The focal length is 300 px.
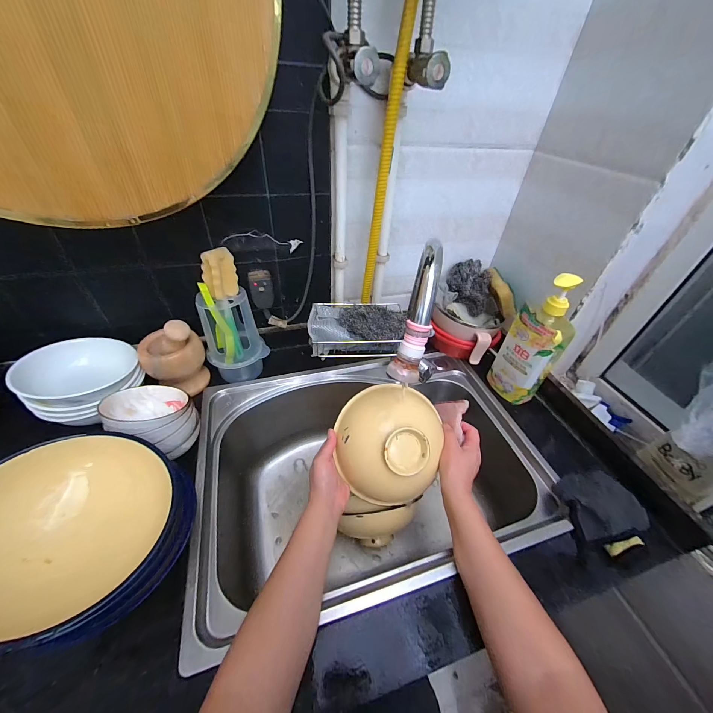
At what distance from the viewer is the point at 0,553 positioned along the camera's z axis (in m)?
0.303

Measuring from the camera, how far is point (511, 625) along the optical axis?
1.042ft

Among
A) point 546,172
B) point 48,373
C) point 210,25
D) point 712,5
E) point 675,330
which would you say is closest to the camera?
point 210,25

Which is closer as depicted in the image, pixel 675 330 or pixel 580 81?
pixel 580 81

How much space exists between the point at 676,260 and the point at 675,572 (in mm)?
500

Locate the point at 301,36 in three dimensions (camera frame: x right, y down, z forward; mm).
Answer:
(-70, -412, 386)

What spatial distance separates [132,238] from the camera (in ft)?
1.643

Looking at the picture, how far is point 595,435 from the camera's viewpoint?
0.549 meters

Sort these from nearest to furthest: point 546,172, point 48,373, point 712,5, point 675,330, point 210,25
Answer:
1. point 210,25
2. point 712,5
3. point 48,373
4. point 546,172
5. point 675,330

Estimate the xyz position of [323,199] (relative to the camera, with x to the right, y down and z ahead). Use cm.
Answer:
(-5.8, -28.1, 53.7)

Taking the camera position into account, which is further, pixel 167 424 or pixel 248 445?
pixel 248 445

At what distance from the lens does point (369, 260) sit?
22.79 inches

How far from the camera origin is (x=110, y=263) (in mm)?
515

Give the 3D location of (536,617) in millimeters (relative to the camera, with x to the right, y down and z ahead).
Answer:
(189, 274, 314)

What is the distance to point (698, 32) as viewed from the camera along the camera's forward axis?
359 mm

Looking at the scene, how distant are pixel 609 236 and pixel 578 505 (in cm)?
43.3

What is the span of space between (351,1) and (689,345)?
128.9cm

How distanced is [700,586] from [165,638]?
732 millimetres

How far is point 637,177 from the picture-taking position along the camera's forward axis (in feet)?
1.443

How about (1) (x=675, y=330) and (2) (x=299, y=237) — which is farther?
(1) (x=675, y=330)

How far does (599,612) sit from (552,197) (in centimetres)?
81.7

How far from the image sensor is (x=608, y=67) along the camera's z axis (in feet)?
1.473

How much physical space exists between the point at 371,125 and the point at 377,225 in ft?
0.503
